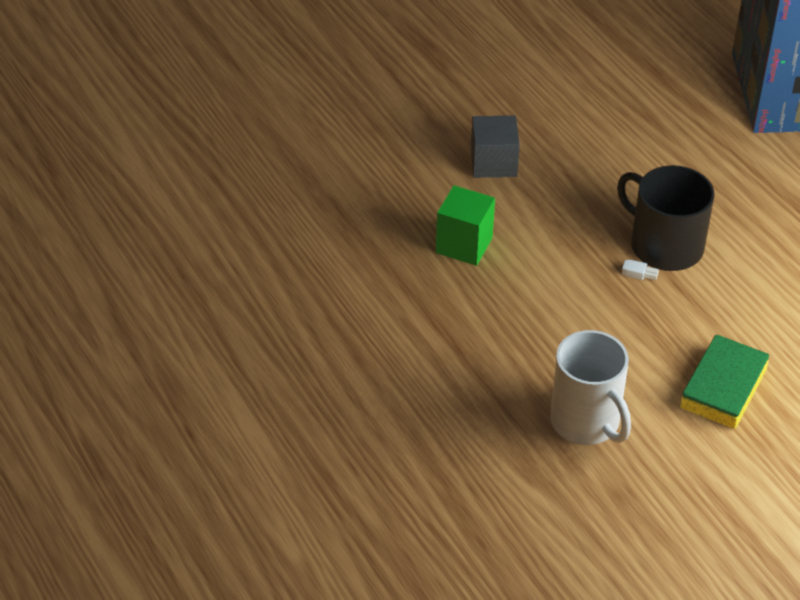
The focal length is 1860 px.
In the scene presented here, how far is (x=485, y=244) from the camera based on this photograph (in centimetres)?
220.2

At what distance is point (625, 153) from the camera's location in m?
2.330

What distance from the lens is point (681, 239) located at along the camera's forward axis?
7.063 feet

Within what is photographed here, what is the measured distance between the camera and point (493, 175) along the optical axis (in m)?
2.295

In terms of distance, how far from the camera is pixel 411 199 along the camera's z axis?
2.270 metres

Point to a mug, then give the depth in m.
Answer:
[586,401], 1.960 m

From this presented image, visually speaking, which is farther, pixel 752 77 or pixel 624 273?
pixel 752 77

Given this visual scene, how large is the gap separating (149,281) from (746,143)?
2.527ft

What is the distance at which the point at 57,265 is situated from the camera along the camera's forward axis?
218.9cm

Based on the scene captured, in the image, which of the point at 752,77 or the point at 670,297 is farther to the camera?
the point at 752,77

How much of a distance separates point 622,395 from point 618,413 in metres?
0.025

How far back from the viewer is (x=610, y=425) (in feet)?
6.550

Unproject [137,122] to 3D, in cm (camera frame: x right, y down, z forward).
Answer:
(-33.4, -22.6, 236.2)

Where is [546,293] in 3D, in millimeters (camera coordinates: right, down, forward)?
(171, -8, 2165)

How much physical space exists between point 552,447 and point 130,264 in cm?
55.3

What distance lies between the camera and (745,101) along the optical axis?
2394 millimetres

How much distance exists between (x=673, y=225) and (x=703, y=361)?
17.3cm

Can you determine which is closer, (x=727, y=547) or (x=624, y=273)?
(x=727, y=547)

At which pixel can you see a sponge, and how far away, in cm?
(725, 381), 204.1 cm
